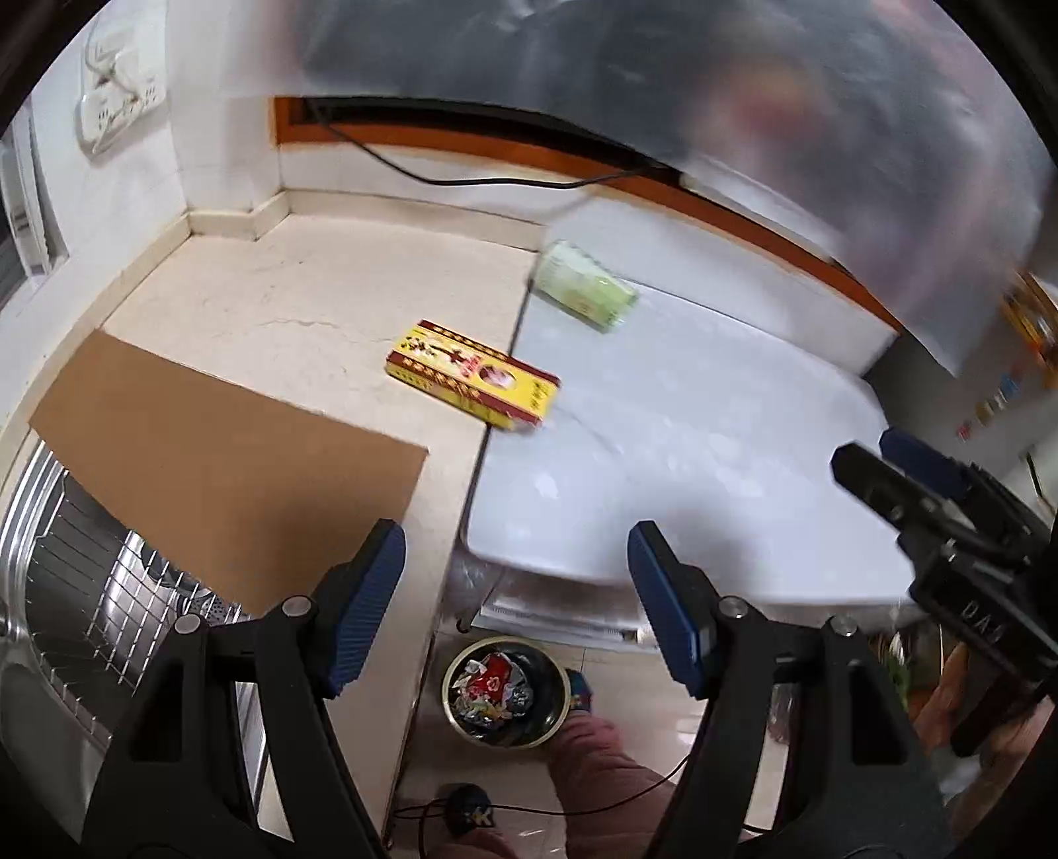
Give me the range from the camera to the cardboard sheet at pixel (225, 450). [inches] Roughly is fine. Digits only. 12
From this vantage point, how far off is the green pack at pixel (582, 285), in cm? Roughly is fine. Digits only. 46
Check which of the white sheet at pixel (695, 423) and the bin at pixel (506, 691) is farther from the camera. bin
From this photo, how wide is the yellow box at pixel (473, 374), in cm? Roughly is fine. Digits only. 7
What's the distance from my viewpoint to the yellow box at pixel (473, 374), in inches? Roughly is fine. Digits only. 15
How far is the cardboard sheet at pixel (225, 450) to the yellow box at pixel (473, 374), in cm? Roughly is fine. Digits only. 24
